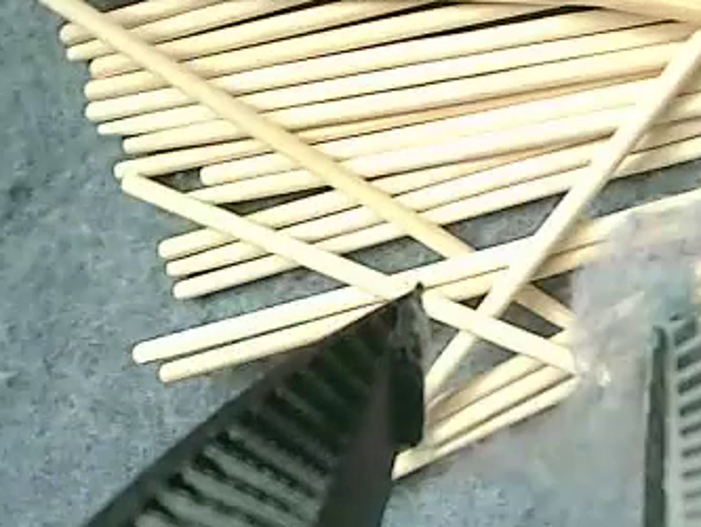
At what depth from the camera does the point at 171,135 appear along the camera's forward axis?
0.254 metres

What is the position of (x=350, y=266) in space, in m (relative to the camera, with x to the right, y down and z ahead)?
(0.000, 0.001, 0.254)

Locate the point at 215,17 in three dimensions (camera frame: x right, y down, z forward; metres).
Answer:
(-0.034, -0.062, 0.242)

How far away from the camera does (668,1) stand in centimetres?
20.3

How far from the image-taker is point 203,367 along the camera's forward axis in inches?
10.96

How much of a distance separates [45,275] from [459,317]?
124 millimetres

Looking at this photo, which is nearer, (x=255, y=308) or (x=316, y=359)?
(x=316, y=359)

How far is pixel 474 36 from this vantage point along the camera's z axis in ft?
0.731

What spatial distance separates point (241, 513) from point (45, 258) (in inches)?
8.21

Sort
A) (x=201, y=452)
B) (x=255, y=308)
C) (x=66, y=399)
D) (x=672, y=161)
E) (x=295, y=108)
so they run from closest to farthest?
(x=201, y=452), (x=672, y=161), (x=295, y=108), (x=255, y=308), (x=66, y=399)

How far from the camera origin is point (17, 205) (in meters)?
0.284

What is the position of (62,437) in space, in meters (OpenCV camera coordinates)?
(-0.086, 0.052, 0.308)

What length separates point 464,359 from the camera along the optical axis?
0.253 meters

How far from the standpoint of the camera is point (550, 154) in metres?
0.229

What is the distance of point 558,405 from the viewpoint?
0.837 ft

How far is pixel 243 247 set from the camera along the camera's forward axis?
10.34 inches

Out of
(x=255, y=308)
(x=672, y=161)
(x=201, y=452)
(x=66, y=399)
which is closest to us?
(x=201, y=452)

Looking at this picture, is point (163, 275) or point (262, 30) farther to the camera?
point (163, 275)

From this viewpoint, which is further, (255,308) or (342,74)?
(255,308)

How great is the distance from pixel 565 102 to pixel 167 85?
10.4 centimetres

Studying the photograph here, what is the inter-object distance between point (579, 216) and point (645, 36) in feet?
0.153
